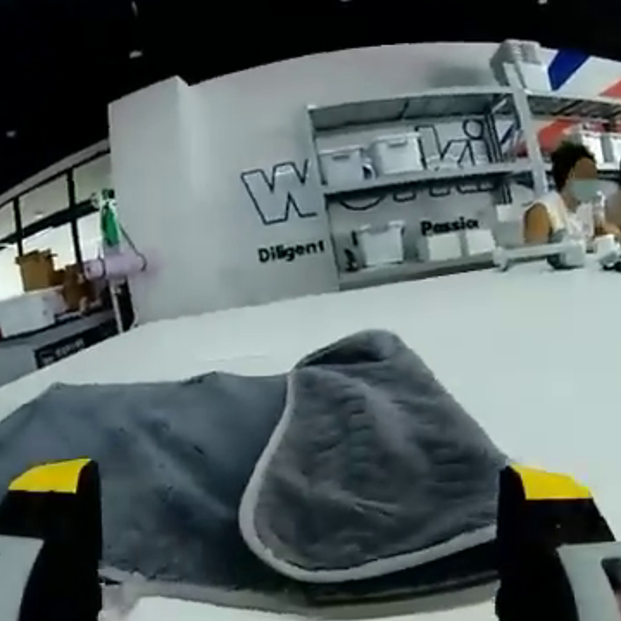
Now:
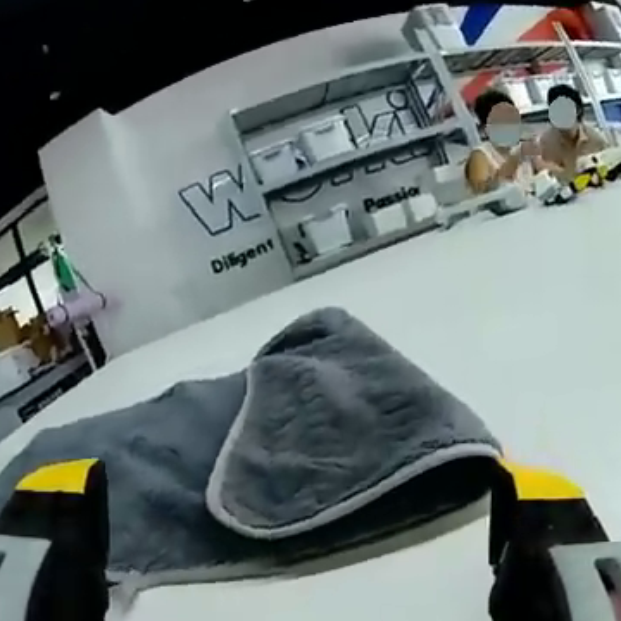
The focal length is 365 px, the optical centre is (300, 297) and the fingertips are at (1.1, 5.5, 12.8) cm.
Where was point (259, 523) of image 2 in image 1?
[293, 560]
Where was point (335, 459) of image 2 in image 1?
[381, 505]
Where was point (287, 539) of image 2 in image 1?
[322, 584]
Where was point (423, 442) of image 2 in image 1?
[482, 511]
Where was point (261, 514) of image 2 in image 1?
[295, 550]
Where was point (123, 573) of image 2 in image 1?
[125, 574]
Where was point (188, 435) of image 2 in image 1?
[217, 434]
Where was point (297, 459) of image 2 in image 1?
[339, 495]
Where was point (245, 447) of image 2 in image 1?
[282, 467]
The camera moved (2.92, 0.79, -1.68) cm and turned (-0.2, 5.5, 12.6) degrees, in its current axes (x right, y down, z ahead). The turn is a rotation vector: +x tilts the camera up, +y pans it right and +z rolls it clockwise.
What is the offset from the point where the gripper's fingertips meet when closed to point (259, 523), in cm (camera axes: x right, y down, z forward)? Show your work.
Same point in image 1: (293, 560)
Lens distortion: too large to triangulate
Depth ~ 14.6 cm
Right of the camera ~ -1.9 cm
Down from the camera ~ 10.5 cm
Offset = (right, down, depth) - fingertips = (-1.9, 10.5, 14.6) - (1.1, 5.5, 12.8) = (-3.0, 5.0, 1.8) cm
Is that point where the fingertips would close? no
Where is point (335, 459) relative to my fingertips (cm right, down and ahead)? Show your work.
Same point in image 1: (381, 505)
Lens distortion: too large to triangulate
Depth ~ 18.4 cm
Right of the camera ~ 1.9 cm
Down from the camera ~ 8.8 cm
Offset = (right, down, depth) - fingertips = (1.9, 8.8, 18.4) - (1.1, 5.5, 12.8) = (0.8, 3.3, 5.6) cm
Is that point where the fingertips would close? no
